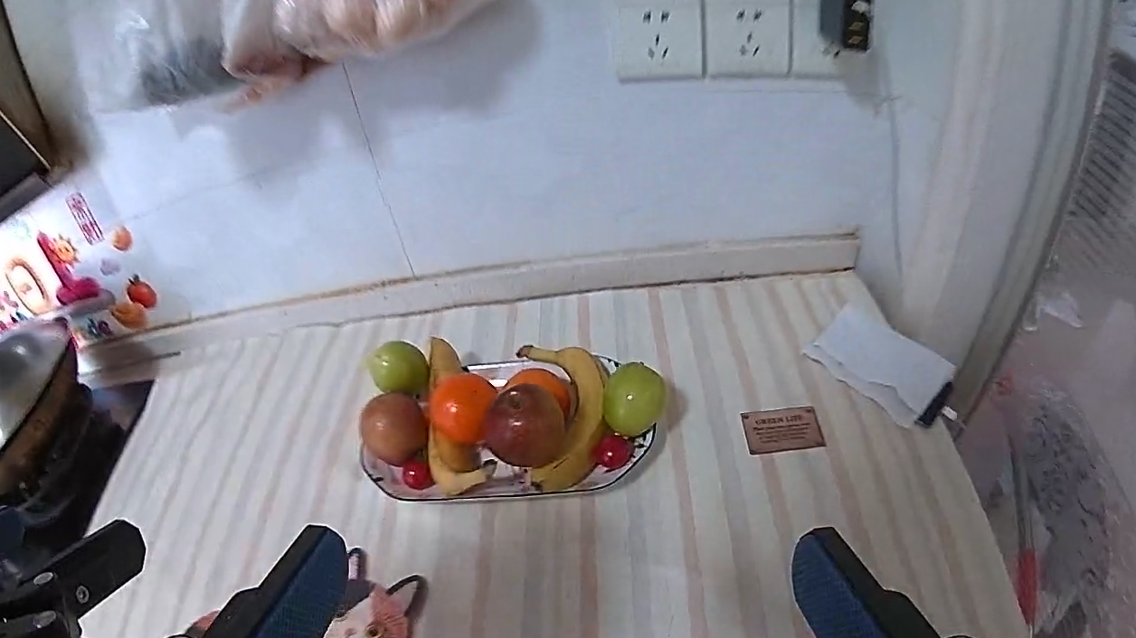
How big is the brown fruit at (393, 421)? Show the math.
Physical size ≈ 6.4 cm
Endpoints: (393, 393), (393, 464)
Size in pixels = 464 − 393 = 71 px
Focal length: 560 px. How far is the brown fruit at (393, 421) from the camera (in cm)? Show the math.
Distance = focal length × physical size ÷ size in pixels = 560 × 6.4 ÷ 71 = 50.5 cm
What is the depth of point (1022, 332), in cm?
47.6
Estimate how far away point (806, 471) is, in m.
0.461
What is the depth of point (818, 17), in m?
0.428
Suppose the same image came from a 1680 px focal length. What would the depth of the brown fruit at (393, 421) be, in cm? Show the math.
Distance = focal length × physical size ÷ size in pixels = 1680 × 6.4 ÷ 71 = 151.4 cm
